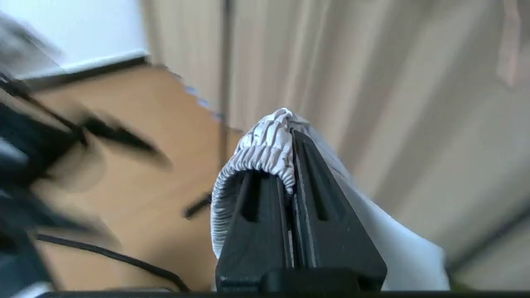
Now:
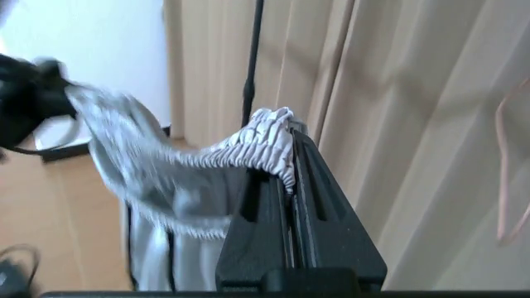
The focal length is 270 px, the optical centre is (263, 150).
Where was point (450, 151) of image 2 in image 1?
[450, 48]
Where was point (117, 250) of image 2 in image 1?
[110, 177]
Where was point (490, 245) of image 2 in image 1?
[479, 143]
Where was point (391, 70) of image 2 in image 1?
out of view
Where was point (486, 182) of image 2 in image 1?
[485, 77]
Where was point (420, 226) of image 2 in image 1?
[411, 132]
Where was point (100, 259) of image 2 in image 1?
[95, 186]
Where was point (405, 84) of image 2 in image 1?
out of view
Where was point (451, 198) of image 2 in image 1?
[446, 99]
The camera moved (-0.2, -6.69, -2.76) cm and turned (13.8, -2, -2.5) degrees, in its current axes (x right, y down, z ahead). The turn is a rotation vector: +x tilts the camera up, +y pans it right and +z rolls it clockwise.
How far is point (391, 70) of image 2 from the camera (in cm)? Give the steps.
Match in image 1: out of view, so can't triangulate
Depth by eye ≈ 69.1 cm
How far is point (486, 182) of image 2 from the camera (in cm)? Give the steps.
Match in image 1: (485, 77)
Lens distortion: small
With the camera's turn undone = (485, 77) rotated by (-13.8, 2, 2.5) degrees = (496, 152)
Disparity in y = 152 − 182 = -30 px
Pixels from centre = 152 − 150 = 2 px
Depth = (focal length × move down − pixels from centre × move ahead) / disparity = (270 × (-6.69) − 2 × (-2.76)) / (-30) = (-1806.3 − (-5.52)) / (-30) = -1800.78 / (-30) = 60.0 cm
